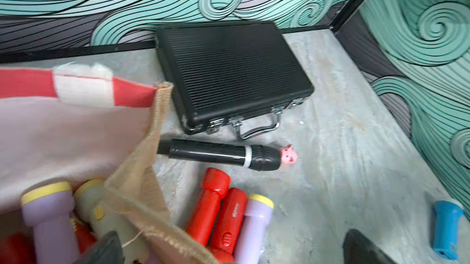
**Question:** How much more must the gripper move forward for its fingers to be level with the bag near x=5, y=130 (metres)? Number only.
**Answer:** 0.092

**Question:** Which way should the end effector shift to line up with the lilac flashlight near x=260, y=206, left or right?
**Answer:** right

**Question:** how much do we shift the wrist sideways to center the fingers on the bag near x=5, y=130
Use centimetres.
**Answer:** left: 17.8

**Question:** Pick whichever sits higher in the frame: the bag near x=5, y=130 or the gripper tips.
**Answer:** the bag near x=5, y=130

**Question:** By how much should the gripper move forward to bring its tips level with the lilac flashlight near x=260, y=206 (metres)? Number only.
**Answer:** 0.201

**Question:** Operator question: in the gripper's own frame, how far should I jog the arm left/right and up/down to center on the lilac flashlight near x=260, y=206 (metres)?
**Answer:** right: 0.046 / down: 0.214

